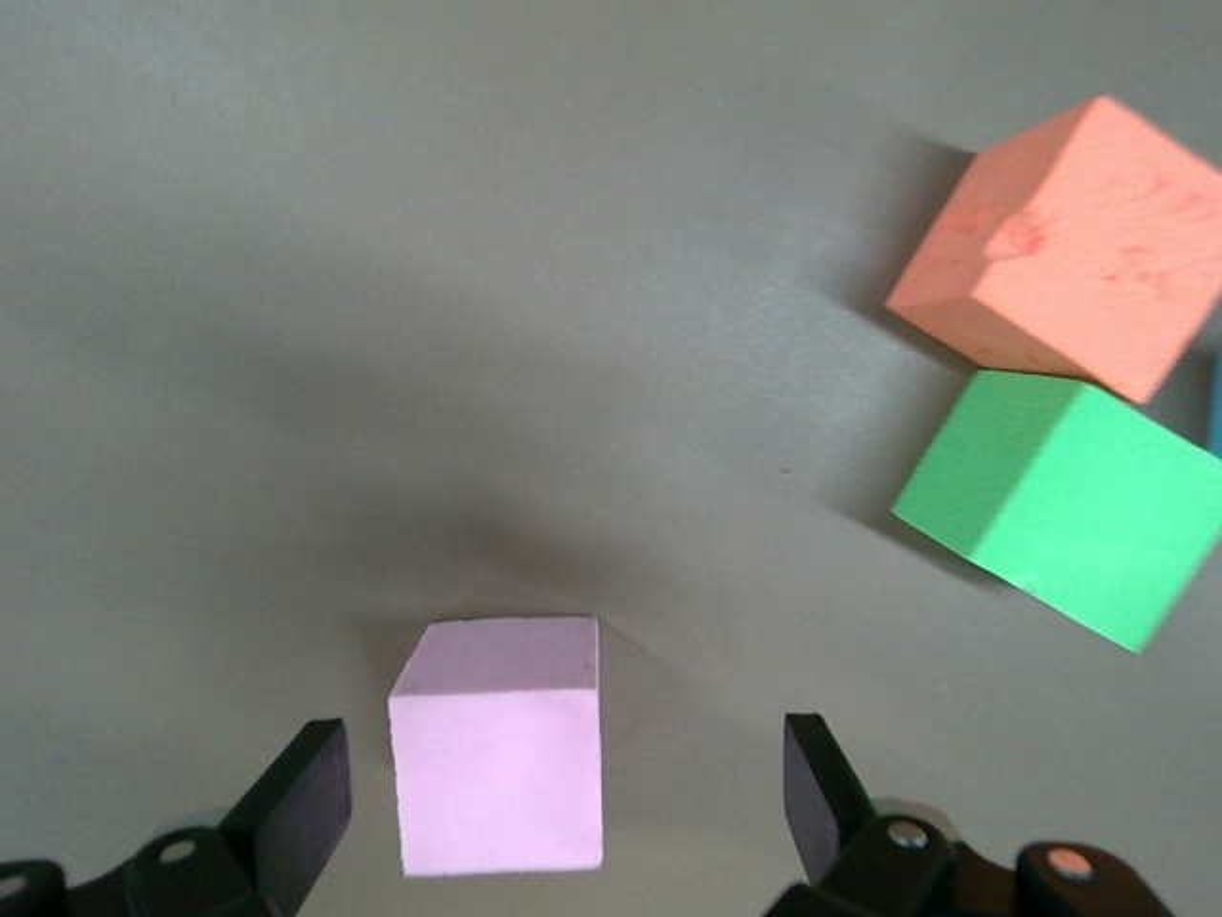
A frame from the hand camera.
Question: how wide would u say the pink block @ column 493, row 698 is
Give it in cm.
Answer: It measures about 6.0cm.

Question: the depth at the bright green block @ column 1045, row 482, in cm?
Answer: About 20.9cm.

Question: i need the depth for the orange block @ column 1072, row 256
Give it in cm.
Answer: Roughly 19.7cm from the viewpoint.

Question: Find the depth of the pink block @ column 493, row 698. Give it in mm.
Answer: Close to 214mm.

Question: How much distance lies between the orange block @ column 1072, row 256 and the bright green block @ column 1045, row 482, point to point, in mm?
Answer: Straight line: 62mm.

